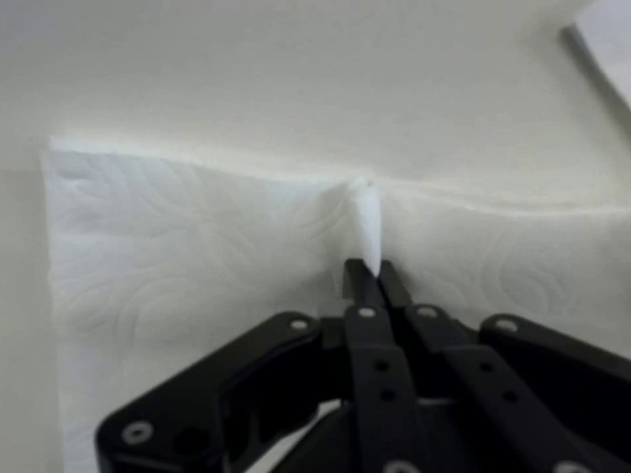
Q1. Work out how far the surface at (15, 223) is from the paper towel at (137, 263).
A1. I'd say 1.9 inches.

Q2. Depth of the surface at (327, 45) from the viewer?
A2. Its depth is about 5.8 inches.

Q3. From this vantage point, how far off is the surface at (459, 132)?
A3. 6.2 inches or so.

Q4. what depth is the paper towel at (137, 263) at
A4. 6.8 inches or so.

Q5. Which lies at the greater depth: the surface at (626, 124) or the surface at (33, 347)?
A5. The surface at (33, 347) sits farther back.

